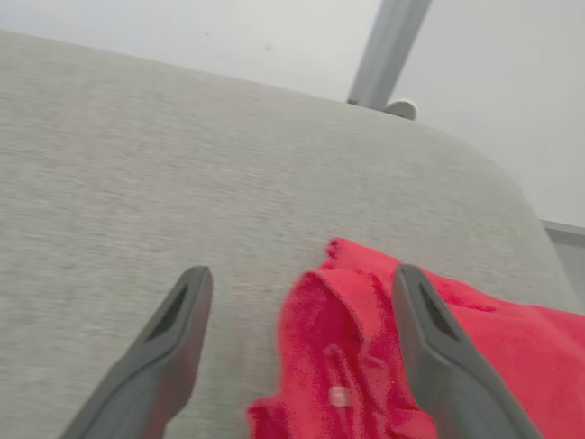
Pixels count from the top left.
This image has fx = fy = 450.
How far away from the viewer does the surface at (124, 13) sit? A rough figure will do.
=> 44 centimetres
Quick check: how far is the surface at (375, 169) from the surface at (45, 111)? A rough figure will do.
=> 22 centimetres
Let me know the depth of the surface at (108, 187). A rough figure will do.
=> 24 centimetres
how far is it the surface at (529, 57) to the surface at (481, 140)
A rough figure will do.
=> 13 centimetres
